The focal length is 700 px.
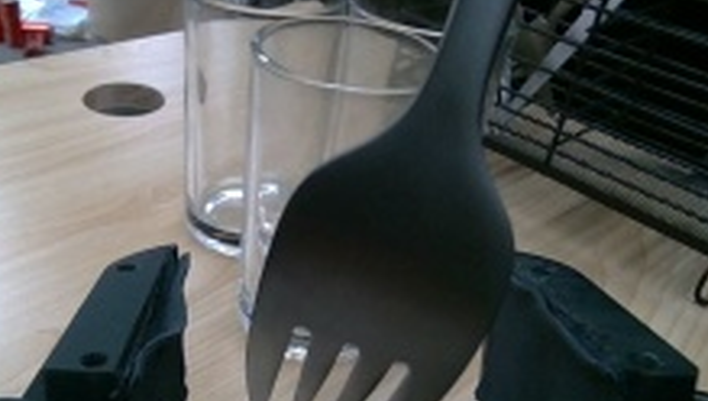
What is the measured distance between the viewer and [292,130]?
0.21 meters

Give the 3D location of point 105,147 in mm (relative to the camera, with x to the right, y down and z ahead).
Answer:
(-134, -29, 369)

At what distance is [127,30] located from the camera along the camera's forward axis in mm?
2173

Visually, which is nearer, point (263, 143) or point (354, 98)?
point (354, 98)

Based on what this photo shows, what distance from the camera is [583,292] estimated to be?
9.1 cm

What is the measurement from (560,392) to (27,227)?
0.28 m

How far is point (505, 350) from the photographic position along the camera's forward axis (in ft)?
0.31

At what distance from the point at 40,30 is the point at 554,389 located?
2361 mm

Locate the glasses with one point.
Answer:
[302,121]

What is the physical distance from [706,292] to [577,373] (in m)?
0.30

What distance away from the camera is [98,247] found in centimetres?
29.4

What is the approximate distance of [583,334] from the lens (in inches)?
3.14

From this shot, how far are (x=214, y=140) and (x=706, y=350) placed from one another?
22.1 cm

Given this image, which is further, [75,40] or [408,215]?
[75,40]

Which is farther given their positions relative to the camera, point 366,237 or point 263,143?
point 263,143

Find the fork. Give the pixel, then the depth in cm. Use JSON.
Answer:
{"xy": [399, 244], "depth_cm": 7.5}

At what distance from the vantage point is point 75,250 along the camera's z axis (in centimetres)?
29.0

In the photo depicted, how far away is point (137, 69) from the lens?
1.522 ft

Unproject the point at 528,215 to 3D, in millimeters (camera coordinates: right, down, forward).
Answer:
(89, 8, 378)
